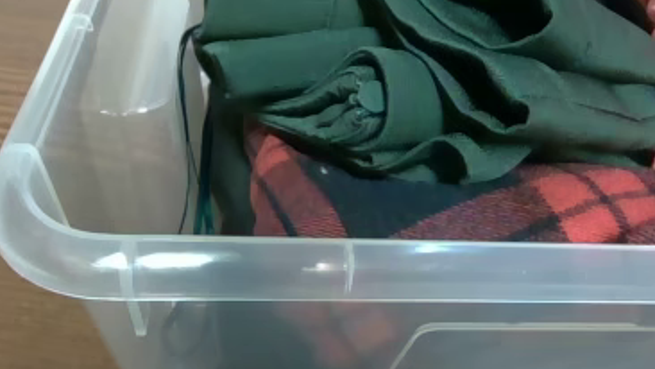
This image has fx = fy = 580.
the surface at (566, 38) camera range (cm) = 16.5
depth of the surface at (419, 196) (cm) = 16.3
viewer distance to the surface at (323, 228) (cm) = 16.2
the surface at (115, 312) z-depth (cm) = 13.4
the surface at (550, 248) distance from the surface at (487, 34) (cm) = 7.7
nearest to cam (the surface at (487, 34)|the surface at (550, 248)) = surface at (550, 248)
d(the surface at (566, 38), the surface at (419, 196)) (cm) = 5.9
